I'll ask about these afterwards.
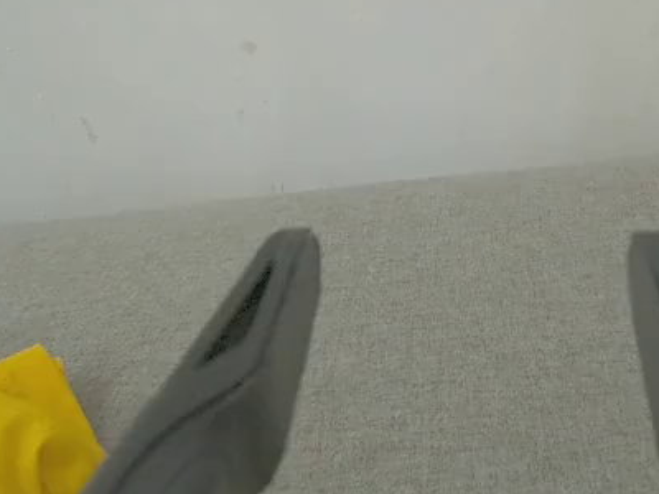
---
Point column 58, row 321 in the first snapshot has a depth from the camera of 0.385 metres.
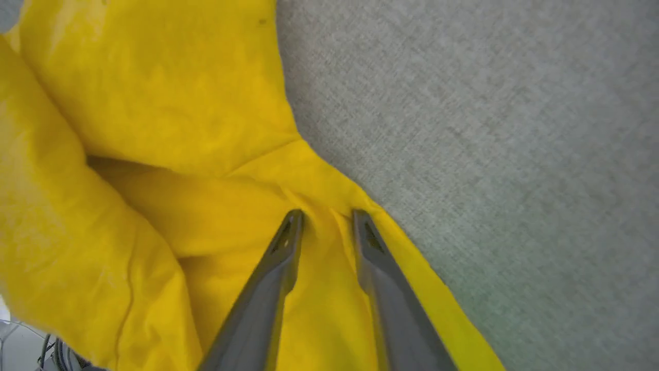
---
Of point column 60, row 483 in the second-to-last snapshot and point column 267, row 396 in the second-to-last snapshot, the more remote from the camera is point column 60, row 483 in the second-to-last snapshot.
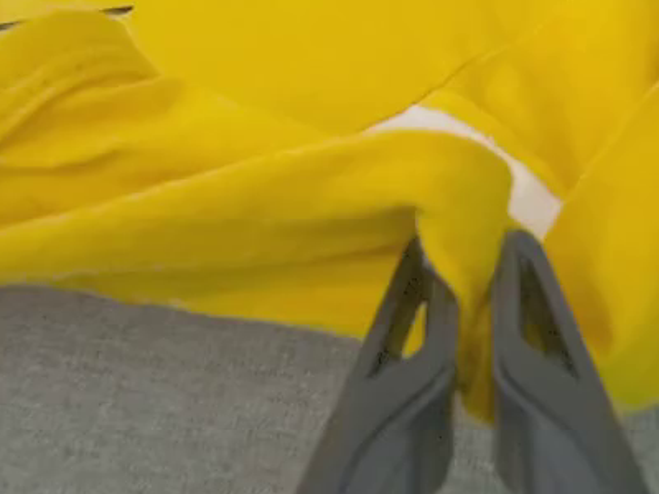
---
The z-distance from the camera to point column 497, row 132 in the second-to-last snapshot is 0.087 metres.
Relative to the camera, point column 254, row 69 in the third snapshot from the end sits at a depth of 0.553 metres.
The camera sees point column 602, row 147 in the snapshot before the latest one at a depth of 0.082 metres.
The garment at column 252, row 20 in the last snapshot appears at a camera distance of 0.237 metres.
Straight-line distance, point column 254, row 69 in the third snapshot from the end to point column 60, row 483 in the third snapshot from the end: 0.332 metres.
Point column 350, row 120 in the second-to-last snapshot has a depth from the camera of 0.095 metres.
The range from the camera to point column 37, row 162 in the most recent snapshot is 0.212 metres.
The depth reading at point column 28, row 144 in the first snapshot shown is 0.607 metres.
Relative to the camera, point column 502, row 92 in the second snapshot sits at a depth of 0.086 metres.
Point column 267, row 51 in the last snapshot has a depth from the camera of 0.226 metres.
